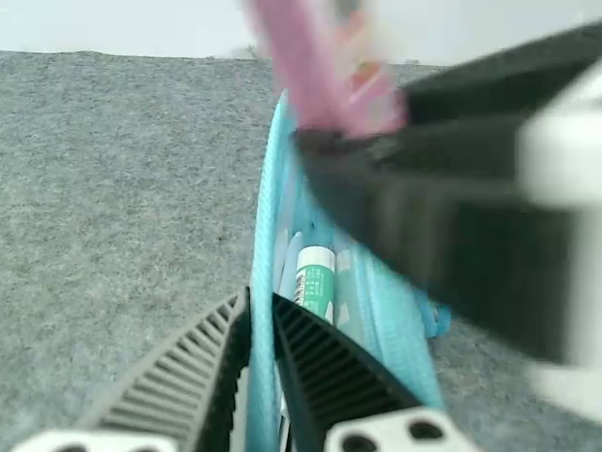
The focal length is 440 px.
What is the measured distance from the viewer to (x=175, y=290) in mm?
288

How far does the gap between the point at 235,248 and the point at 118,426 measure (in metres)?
0.245

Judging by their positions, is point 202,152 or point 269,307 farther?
point 202,152

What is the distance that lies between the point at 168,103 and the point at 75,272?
25.7 centimetres

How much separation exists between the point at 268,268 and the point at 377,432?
0.065 metres

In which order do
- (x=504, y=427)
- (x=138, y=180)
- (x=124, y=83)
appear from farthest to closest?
(x=124, y=83), (x=138, y=180), (x=504, y=427)

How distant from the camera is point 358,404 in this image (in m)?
0.083

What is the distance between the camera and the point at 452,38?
0.573 metres

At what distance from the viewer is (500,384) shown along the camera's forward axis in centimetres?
22.8

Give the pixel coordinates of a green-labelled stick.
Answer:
(315, 281)

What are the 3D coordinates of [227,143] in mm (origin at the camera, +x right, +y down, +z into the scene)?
(-73, -83, 438)

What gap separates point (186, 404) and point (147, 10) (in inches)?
22.79

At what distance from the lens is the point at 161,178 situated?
38.8 centimetres

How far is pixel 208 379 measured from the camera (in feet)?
0.290

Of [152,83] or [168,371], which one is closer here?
[168,371]

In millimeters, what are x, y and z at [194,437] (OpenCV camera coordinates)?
(-18, 36, 75)

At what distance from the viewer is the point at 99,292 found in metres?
0.280

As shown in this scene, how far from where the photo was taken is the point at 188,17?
1.827 ft
